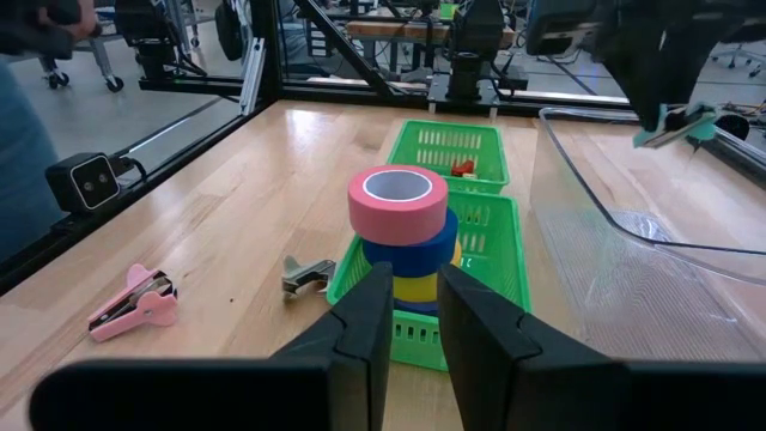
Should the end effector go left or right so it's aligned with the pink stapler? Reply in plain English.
Pretty sure it's left.
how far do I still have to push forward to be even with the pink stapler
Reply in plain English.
13 cm from the fingertips.
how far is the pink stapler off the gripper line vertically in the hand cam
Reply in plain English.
Roughly 9 cm down.
